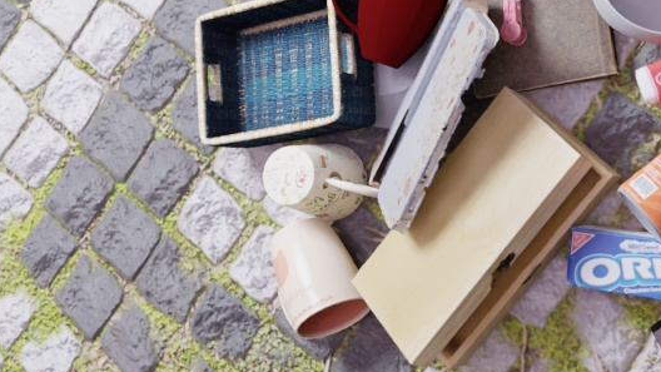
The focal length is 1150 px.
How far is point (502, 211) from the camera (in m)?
1.029
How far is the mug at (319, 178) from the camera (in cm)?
116.7
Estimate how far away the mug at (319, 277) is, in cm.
117.9
